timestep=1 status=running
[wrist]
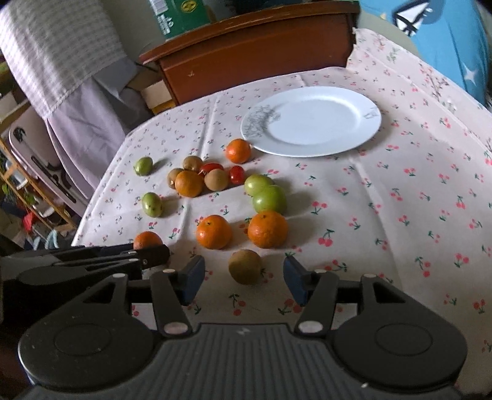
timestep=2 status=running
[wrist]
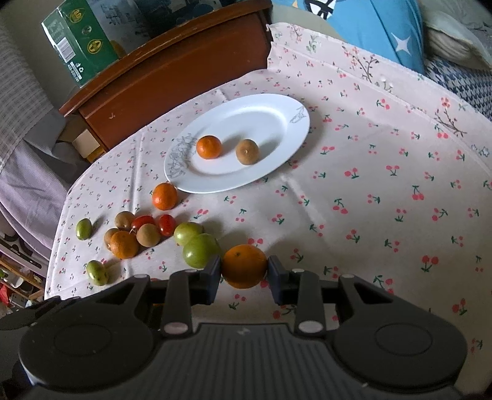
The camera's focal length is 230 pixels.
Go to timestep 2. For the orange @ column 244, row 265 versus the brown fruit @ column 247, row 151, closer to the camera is the orange.
